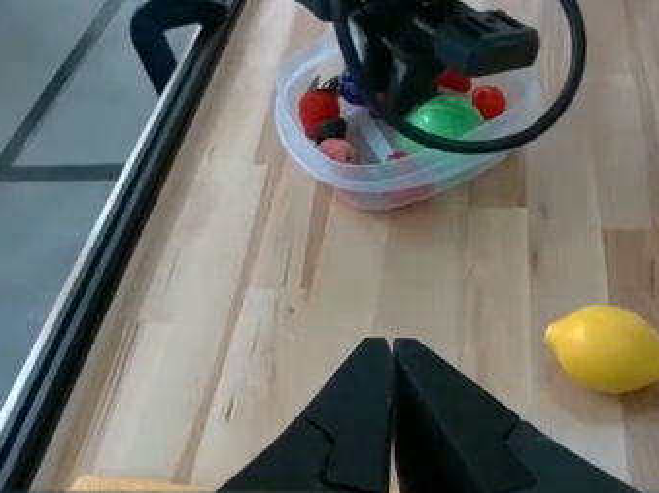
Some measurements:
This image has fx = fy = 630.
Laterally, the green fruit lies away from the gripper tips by 55mm to the right.
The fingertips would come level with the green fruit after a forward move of 325mm.
